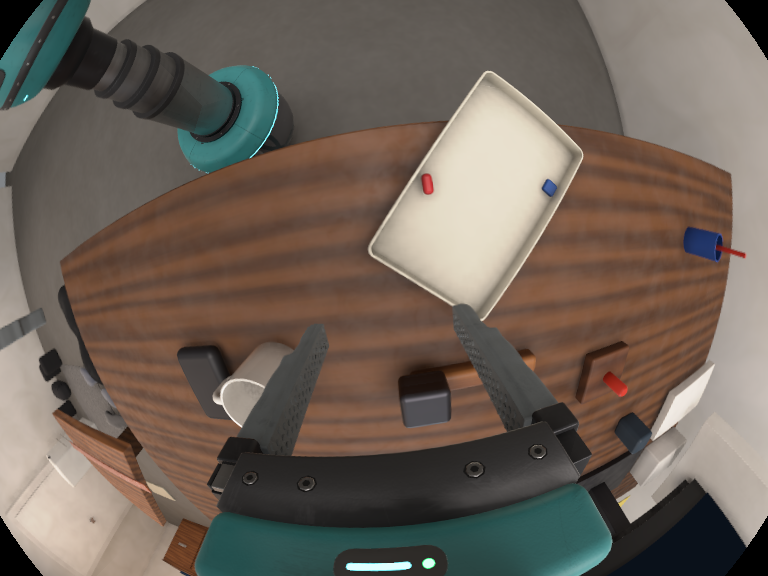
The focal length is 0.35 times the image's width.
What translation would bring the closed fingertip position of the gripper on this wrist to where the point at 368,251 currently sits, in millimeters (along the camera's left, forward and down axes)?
(21, 140, -66)

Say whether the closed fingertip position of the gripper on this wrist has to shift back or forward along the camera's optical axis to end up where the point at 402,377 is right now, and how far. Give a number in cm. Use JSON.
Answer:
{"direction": "forward", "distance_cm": 15.0}

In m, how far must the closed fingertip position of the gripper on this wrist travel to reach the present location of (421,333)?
0.179

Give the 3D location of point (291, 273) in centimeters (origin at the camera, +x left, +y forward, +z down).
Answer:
(11.2, 31.3, -1.8)

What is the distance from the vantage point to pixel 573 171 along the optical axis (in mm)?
251

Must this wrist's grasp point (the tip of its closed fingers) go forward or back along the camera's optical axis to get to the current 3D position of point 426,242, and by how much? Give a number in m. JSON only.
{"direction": "forward", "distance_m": 0.133}

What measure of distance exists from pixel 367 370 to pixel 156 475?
3.599 m

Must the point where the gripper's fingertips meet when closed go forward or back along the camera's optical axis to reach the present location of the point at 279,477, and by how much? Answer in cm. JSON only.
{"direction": "back", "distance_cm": 11.8}

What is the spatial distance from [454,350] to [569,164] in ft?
0.965

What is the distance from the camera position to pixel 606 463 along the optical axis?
475 mm

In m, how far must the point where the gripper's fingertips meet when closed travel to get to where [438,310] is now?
0.174

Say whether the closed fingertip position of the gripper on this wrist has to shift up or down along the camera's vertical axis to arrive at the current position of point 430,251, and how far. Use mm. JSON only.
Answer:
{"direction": "up", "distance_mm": 66}

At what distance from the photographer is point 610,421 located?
0.415m

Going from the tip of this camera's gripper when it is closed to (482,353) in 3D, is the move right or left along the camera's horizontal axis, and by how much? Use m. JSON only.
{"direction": "right", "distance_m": 0.039}

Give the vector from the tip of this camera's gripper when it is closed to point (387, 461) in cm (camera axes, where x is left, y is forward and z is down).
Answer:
(0.3, -11.4, 1.5)

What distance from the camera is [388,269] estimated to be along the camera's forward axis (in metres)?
0.313

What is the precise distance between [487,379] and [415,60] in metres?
1.225

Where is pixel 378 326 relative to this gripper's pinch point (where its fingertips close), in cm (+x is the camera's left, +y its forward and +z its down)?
(1.0, 16.7, 2.4)

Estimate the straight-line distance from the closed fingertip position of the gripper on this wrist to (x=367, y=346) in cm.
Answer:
18.4

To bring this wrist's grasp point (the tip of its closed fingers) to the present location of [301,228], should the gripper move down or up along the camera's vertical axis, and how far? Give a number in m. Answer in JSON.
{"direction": "up", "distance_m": 0.093}
